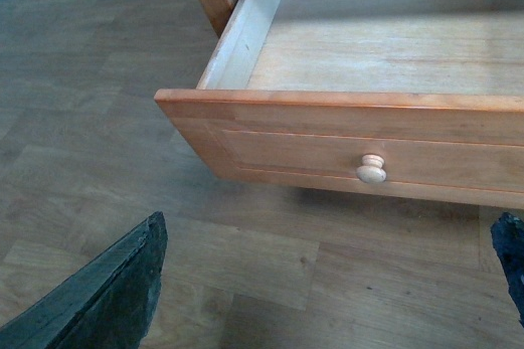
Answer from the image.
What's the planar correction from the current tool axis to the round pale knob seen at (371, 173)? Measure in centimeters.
Go 5.7 centimeters to the right and 12.0 centimeters down.
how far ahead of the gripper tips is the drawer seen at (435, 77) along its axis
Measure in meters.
Looks like 0.314 meters.
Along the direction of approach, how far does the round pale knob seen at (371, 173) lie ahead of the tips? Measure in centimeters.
I'd say 18.8 centimeters.
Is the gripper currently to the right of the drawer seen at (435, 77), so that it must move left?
No.
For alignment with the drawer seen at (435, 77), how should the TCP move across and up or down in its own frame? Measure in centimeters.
Aligning the claw with the drawer seen at (435, 77) in the end effector's frame takes 14.3 centimeters to the right and 8.9 centimeters down.
